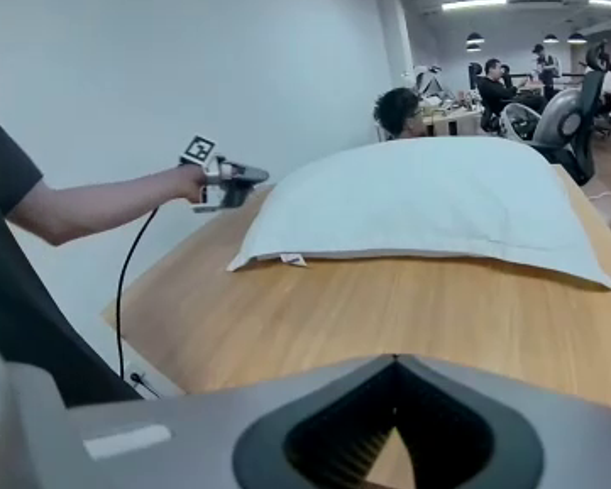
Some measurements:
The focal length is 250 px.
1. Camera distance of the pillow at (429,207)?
Roughly 35.4 cm.
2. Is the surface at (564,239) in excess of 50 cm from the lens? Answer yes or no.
No
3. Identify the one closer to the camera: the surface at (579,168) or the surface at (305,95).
The surface at (579,168), I think.
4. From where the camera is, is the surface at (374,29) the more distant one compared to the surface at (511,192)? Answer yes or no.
Yes
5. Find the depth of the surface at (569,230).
Around 22.9 cm.
